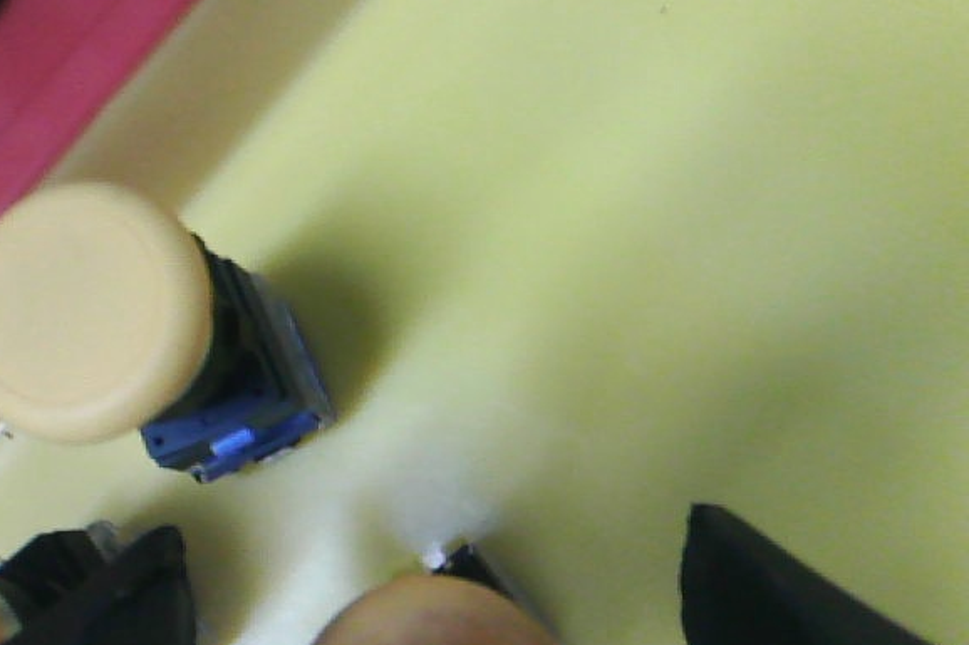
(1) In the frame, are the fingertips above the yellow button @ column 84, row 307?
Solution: no
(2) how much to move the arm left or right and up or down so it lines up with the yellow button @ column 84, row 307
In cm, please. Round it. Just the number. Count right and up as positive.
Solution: -5, 4
